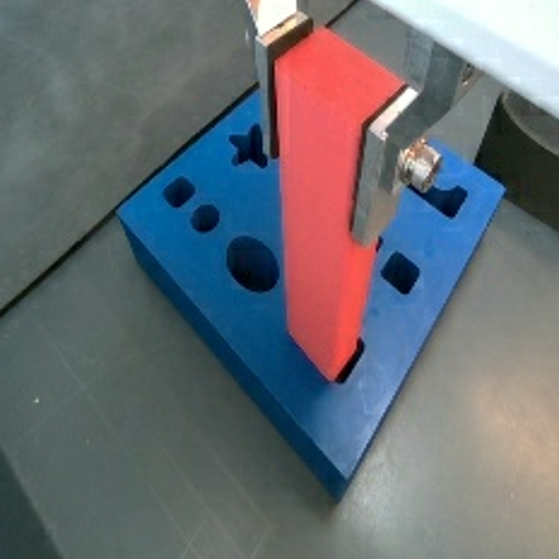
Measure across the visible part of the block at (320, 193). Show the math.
Physical size ≈ 14.5 cm
Endpoints: (297, 342), (344, 42)
Size in pixels = √((344 − 297)² + (342 − 42)²) = 304 px
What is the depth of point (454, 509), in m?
0.252
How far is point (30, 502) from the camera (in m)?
0.249
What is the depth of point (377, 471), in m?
0.262
